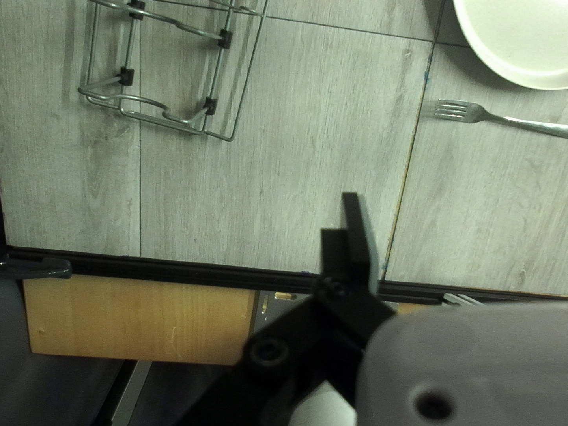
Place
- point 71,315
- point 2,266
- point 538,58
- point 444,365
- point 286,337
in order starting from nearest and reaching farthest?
point 444,365 → point 286,337 → point 538,58 → point 2,266 → point 71,315

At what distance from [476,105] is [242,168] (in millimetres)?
278

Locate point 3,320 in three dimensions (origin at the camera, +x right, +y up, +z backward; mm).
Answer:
(-339, -130, -539)

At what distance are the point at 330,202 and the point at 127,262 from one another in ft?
0.853

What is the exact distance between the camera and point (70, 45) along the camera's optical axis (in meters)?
0.454

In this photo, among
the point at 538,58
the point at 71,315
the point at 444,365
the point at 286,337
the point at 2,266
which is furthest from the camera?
the point at 71,315

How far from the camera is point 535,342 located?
0.071 metres

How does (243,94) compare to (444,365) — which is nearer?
(444,365)

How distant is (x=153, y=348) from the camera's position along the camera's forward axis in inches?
23.24

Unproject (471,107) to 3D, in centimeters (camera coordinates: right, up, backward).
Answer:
(21.3, 12.0, -47.0)

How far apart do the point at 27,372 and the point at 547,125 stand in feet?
2.354

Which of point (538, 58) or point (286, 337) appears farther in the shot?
point (538, 58)

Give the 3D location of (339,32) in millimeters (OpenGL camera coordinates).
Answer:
(59, 191, -446)

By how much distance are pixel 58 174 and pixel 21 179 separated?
4.3cm

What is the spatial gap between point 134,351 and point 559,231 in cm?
58.5

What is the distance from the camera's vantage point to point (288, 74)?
1.516 ft

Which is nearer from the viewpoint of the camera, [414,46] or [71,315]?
[414,46]

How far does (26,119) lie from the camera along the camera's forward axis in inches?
18.97

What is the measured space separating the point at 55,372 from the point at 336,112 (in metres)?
0.534

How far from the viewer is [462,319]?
7.6 centimetres

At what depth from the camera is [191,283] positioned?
54.4 centimetres

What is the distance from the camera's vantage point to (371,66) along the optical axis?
0.458m

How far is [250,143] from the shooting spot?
0.490 meters
